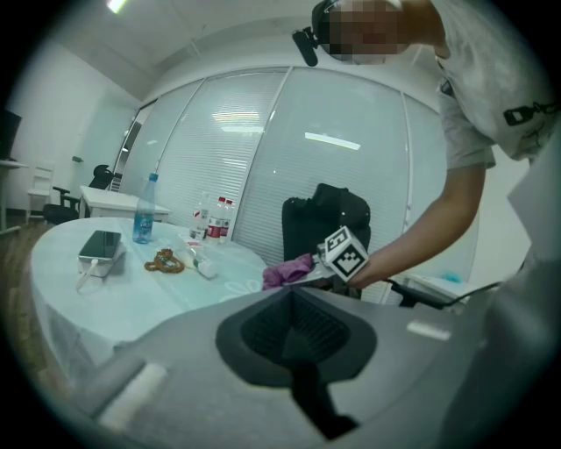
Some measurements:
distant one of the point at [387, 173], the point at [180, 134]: The point at [180, 134].
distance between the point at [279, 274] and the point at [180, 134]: 164.1 cm.
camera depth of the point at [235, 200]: 87.7 cm.
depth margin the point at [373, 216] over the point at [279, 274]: 46.4 cm.
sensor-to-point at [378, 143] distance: 75.8 cm.
